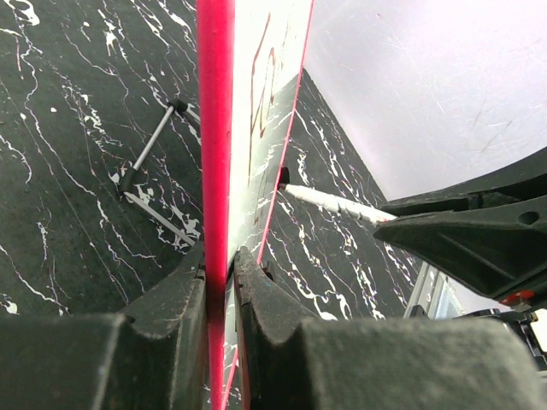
**so is the thin grey metal rod near (133,198) left of the tool tip or what
(Y/N)**
Y.

**Along the gripper's pointing direction, would the thin grey metal rod near (133,198) lie beyond a 10 inches advance? (Y/N)**
N.

